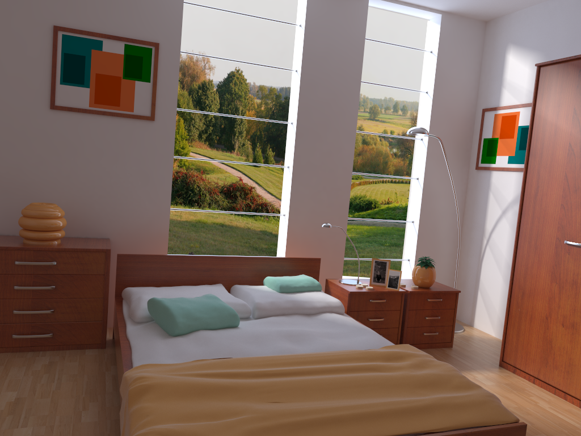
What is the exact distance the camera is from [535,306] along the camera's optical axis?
123 inches

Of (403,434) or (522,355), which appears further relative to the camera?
(522,355)

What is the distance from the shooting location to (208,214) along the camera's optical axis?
5.76 m

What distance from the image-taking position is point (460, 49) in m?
4.24

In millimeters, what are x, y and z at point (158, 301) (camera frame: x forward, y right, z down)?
(2632, -693, 435)

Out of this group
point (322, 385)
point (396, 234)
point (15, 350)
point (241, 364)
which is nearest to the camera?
point (322, 385)

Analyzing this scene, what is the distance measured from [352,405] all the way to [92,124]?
2468 mm

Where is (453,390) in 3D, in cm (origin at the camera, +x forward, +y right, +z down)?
(210, 68, 72)

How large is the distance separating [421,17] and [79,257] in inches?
130

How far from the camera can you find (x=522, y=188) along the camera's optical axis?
10.7 feet

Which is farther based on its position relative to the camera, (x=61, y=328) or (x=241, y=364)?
(x=61, y=328)

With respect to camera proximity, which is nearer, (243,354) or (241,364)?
(241,364)

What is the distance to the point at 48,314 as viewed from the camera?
296cm

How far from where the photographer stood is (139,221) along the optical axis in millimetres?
3472

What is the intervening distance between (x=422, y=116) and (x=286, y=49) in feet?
7.16

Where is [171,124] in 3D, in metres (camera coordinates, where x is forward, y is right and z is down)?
(3.47, -0.82, -0.64)

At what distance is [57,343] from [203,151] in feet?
10.1

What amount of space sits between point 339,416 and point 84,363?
172 centimetres

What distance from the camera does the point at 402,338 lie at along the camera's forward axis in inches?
139

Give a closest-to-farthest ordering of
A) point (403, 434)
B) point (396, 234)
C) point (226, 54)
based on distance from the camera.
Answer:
1. point (403, 434)
2. point (226, 54)
3. point (396, 234)

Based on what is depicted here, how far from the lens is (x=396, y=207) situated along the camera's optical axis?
6.14 metres

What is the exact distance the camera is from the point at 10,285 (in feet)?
9.40

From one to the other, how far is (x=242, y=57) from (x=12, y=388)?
167 inches
